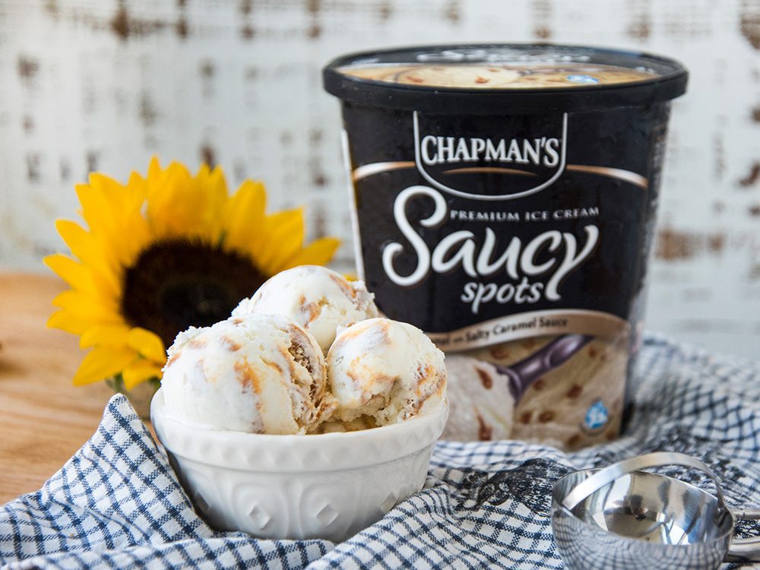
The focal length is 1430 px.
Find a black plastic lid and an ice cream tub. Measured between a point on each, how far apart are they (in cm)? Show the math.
Black plastic lid: at (505, 98), depth ≈ 53.7 cm
Ice cream tub: at (511, 221), depth ≈ 55.6 cm
Gap in the image plane ≈ 4.5 cm
Depth gap = 55.6 - 53.7 = 1.9 cm
Distance = sqrt(gap in the image plane^2 + depth gap^2) = sqrt(4.5^2 + 1.9^2) = 4.9 cm
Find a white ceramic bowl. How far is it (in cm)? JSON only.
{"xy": [299, 474], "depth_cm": 46.0}
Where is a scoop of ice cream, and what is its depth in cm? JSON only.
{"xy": [248, 377], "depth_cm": 45.2}
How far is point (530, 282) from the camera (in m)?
0.568
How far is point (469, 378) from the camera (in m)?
0.584
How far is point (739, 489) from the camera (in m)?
0.536
